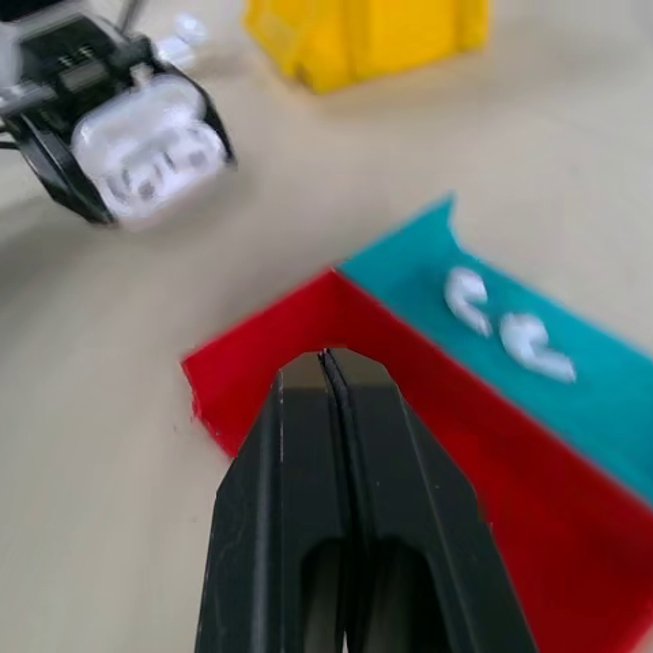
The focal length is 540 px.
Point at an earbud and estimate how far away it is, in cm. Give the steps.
Pixel: (523, 329)
Endpoints: (508, 314), (557, 380)
Size in the image = √((557 − 508)² + (380 − 314)²) = 82 px
Physical size ≈ 3.6 cm
Depth = focal length × physical size ÷ size in the image = 540 × 3.6 ÷ 82 = 23.7 cm
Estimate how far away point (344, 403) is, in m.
0.073
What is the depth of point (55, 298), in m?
0.286
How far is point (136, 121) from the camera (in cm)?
20.3
